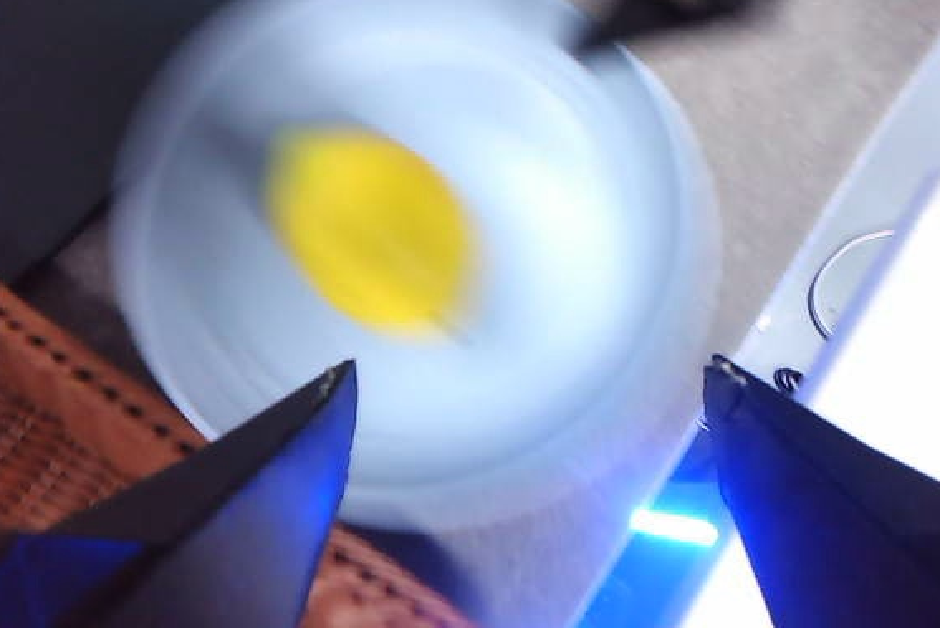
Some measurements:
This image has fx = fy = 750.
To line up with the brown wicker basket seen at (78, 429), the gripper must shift left.
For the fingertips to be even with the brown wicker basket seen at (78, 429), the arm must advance 5.5 in.
